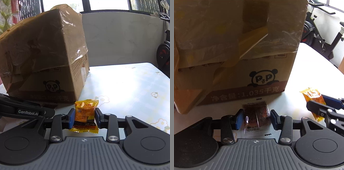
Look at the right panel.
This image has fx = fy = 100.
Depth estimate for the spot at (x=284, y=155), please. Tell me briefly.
The spot at (x=284, y=155) is at a depth of 4.5 cm.
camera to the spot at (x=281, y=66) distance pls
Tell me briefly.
The distance from the camera to the spot at (x=281, y=66) is 13.3 cm.
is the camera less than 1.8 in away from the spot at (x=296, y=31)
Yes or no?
no
